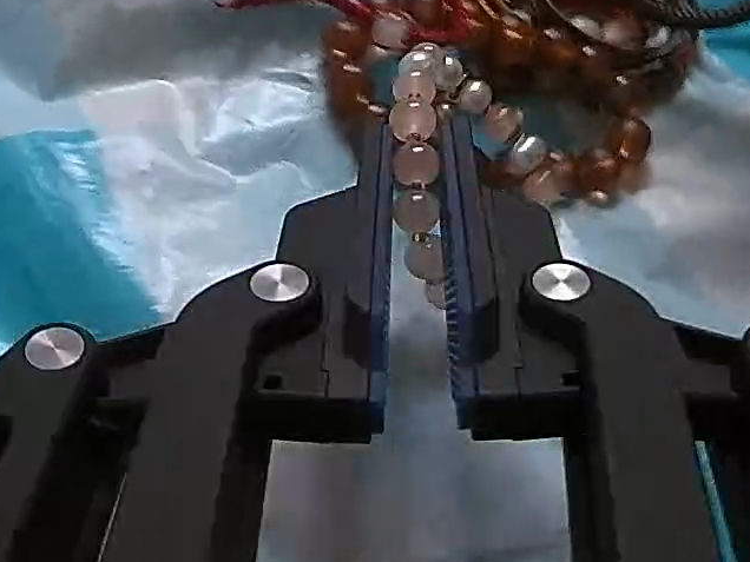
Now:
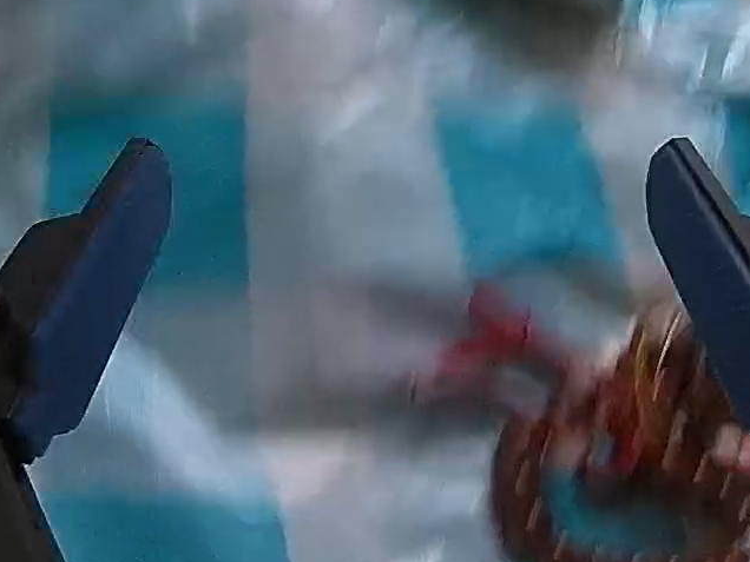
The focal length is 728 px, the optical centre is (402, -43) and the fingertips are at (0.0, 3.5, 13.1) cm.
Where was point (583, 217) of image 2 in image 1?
out of view
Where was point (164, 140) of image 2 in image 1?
out of view
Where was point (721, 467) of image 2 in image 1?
[581, 39]
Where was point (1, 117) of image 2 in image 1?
out of view
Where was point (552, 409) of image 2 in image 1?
out of view
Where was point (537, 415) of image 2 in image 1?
[349, 1]
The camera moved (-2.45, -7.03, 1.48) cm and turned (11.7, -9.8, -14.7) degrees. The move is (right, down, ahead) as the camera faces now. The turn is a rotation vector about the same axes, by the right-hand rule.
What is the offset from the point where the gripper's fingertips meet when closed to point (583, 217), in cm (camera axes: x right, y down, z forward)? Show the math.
Match in image 1: out of view, so can't triangulate
Depth by eye: about 20.8 cm
Right of the camera: about 5.5 cm
Down from the camera: about 8.0 cm
From the fingertips = (right, down, depth) - fingertips = (5.5, 8.0, 20.8) - (0.0, 3.5, 13.1) = (5.5, 4.5, 7.7) cm
Would closing now pinch that exact spot? no
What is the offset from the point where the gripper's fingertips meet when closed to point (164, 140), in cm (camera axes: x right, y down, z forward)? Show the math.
Match in image 1: out of view, so can't triangulate
Depth by eye: about 18.6 cm
Right of the camera: about -6.5 cm
Down from the camera: about 5.0 cm
From the fingertips = (right, down, depth) - fingertips = (-6.5, 5.0, 18.6) - (0.0, 3.5, 13.1) = (-6.5, 1.5, 5.5) cm
Would closing now pinch that exact spot? no
